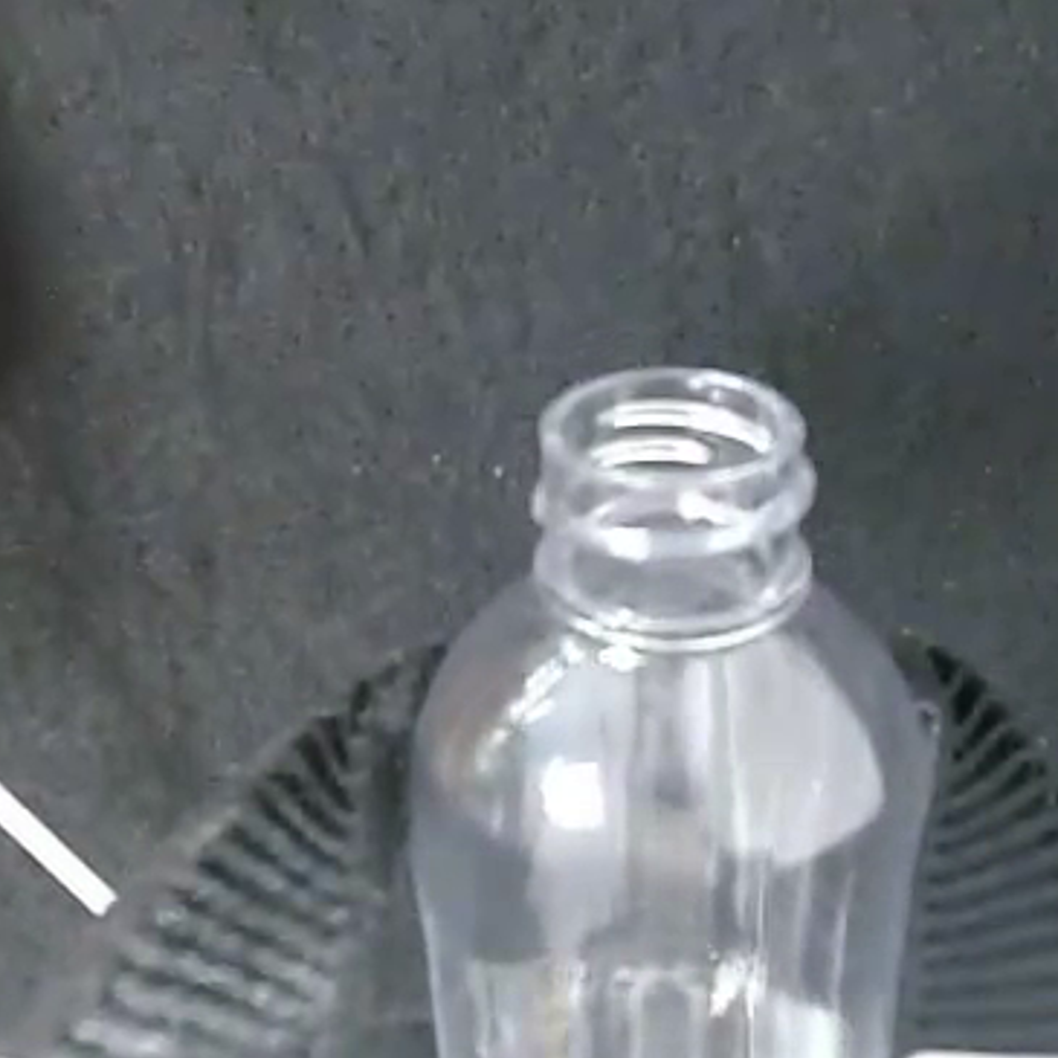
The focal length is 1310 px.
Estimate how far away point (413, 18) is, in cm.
17.9
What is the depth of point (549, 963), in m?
0.11
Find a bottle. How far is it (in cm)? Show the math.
Pixel: (671, 775)
Endpoints: (413, 797), (929, 797)
Apparent size = 929 − 413 = 516 px
True size ≈ 4.3 cm
Depth = focal length × true size / apparent size = 1310 × 4.3 / 516 = 10.9 cm
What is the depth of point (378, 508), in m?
0.18
